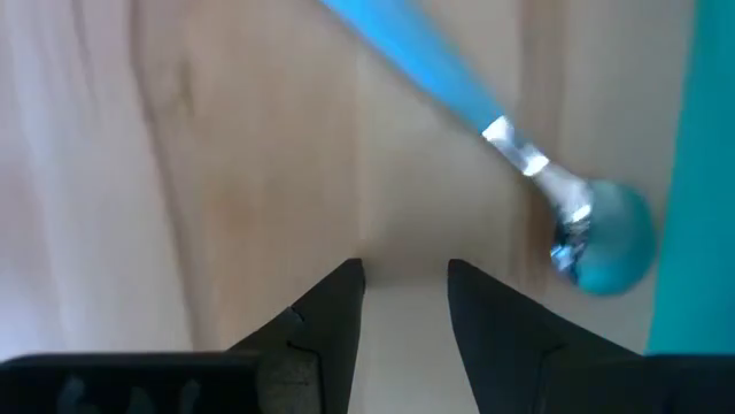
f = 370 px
How far away from the viewer does pixel (x=182, y=64) sit? Give it in inches. A rough figure will do. Answer in JSON. -> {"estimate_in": 3}
What depth would a depth sensor at the camera report for pixel (x=118, y=63)? Give it in inches. A rough figure will do. Answer in JSON. -> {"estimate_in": 3}
How much is the distance from pixel (x=118, y=63) to pixel (x=188, y=250)? Give it in inches. A rough figure will do. Answer in JSON. -> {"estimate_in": 2}
